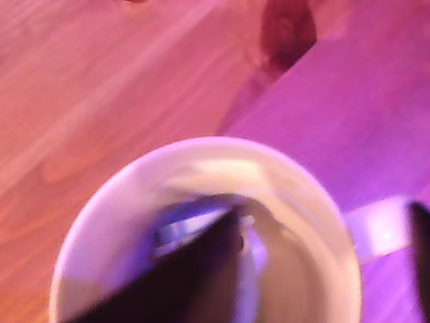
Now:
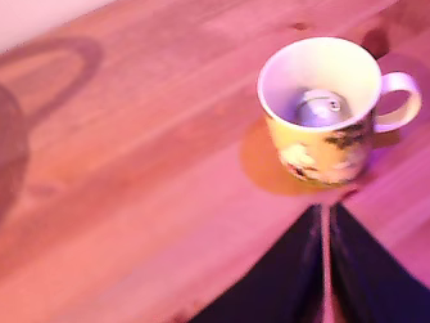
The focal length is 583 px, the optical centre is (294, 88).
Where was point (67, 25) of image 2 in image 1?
out of view
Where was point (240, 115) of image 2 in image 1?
[38, 238]
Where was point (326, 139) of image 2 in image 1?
out of view
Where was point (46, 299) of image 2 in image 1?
out of view
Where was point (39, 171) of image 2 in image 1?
out of view
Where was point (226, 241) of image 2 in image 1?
out of view
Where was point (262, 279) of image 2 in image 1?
on the gripper
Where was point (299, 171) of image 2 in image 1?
out of view
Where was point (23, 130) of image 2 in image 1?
out of view
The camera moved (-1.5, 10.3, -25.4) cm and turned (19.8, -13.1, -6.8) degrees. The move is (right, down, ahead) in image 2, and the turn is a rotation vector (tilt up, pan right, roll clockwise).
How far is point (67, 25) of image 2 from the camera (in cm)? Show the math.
Match in image 1: out of view, so can't triangulate
Depth: about 55.5 cm
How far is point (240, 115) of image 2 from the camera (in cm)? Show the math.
Match in image 1: (38, 238)
Lens distortion: small
Without the rotation = (38, 238) rotated by (-19.8, 13.1, 6.8) degrees = (131, 433)
Shift in y = 433 - 115 = 318 px
Pixels from centre = 433 - 88 = 345 px
Depth = (focal length * move down - pixels from centre * move ahead) / shift = (583 * 10.3 - 345 * (-25.4)) / 318 = (6004.9 - (-8763)) / 318 = 14767.9 / 318 = 46.4 cm
